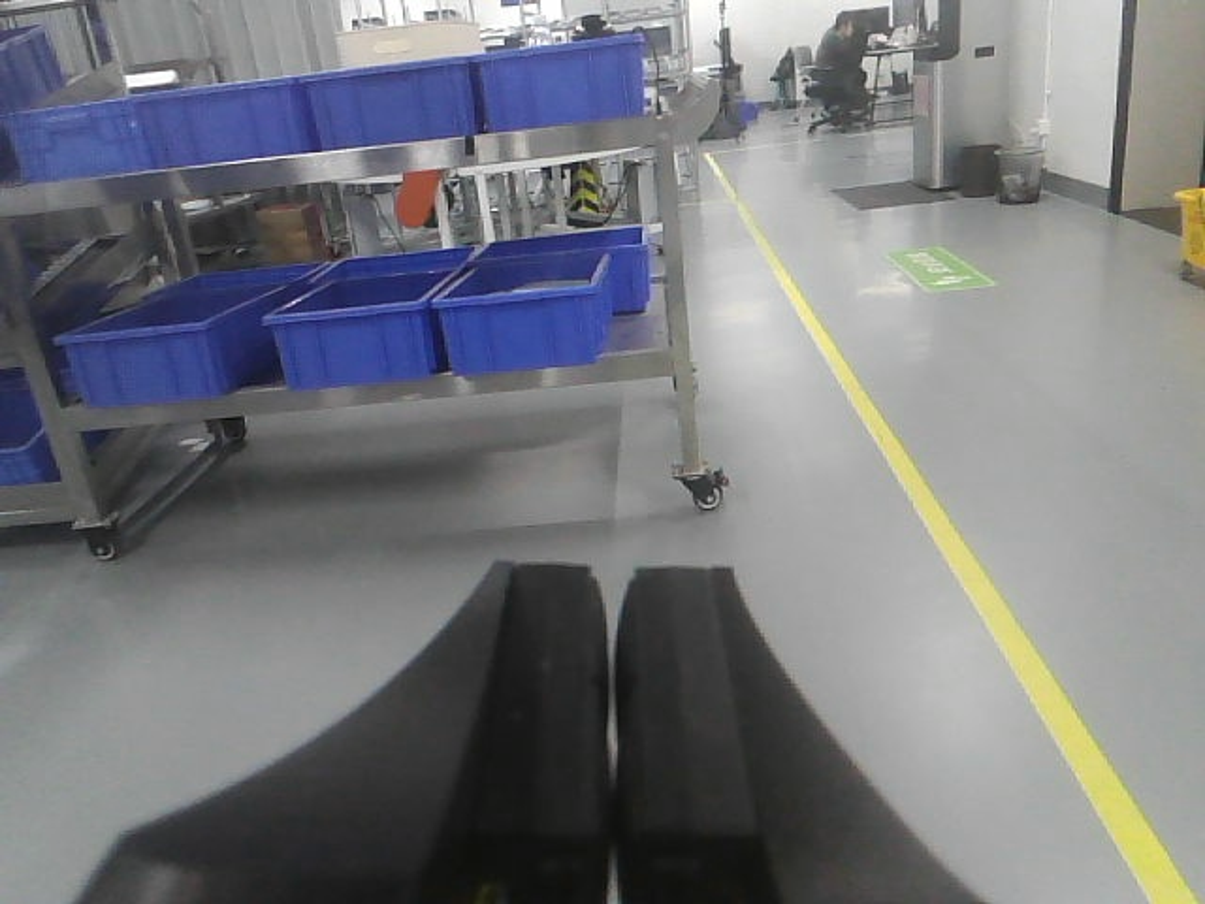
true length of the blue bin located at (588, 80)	0.3 meters.
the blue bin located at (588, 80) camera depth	1.8 meters.
